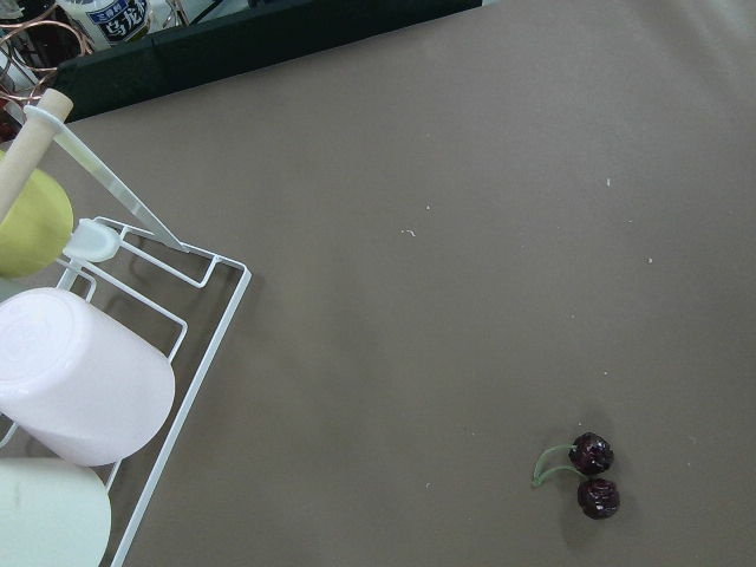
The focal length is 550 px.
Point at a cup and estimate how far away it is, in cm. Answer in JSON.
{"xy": [85, 384], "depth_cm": 24.9}
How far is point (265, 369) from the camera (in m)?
0.40
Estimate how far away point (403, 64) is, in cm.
48.3
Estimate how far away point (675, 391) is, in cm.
38.5
